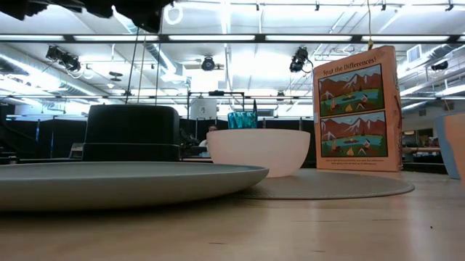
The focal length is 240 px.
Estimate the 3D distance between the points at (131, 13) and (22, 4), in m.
0.140
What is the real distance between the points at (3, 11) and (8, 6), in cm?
0.7
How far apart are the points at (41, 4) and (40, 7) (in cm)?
0.5
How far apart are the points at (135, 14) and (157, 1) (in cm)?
3.4
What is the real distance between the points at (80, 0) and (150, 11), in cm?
6.4
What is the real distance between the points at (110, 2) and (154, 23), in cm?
6.7
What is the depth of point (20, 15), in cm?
27.3
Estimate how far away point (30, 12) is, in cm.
30.9
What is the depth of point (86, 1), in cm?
23.3
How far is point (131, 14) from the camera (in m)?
0.252
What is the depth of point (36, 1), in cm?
26.0
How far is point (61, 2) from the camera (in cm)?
24.6
